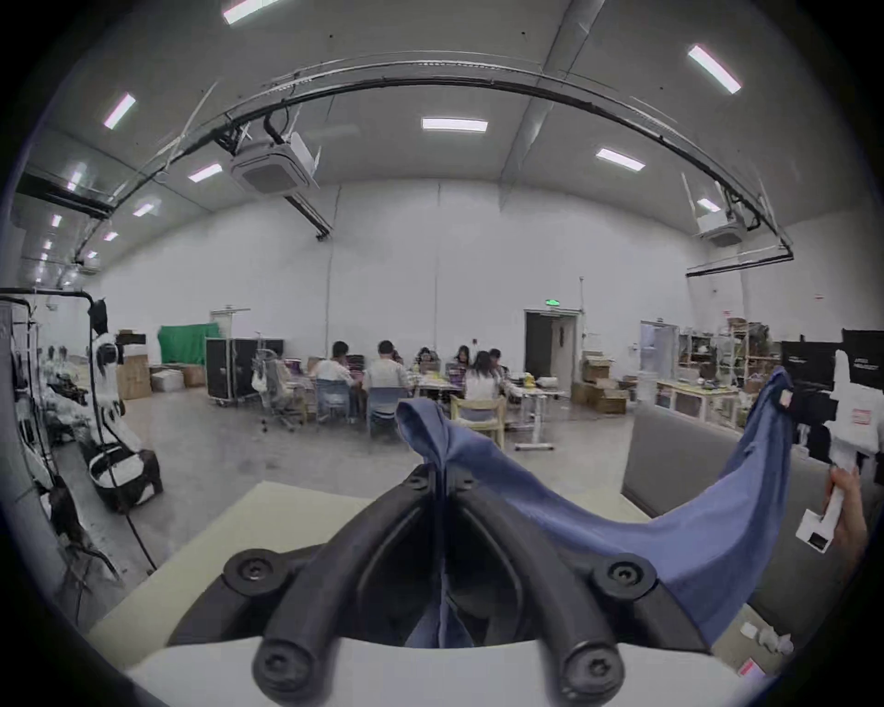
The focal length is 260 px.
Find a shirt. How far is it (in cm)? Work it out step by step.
Pixel: (385, 374)
Edges: (364, 374), (406, 372)
Size in pixels = √((406 − 364)² + (374 − 372)²) = 42 px
Physical size ≈ 48.6 cm
Depth = focal length × physical size ÷ size in pixels = 260 × 48.6 ÷ 42 = 300.9 cm
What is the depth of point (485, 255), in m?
5.89
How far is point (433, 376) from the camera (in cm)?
400.3
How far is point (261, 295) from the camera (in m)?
5.75
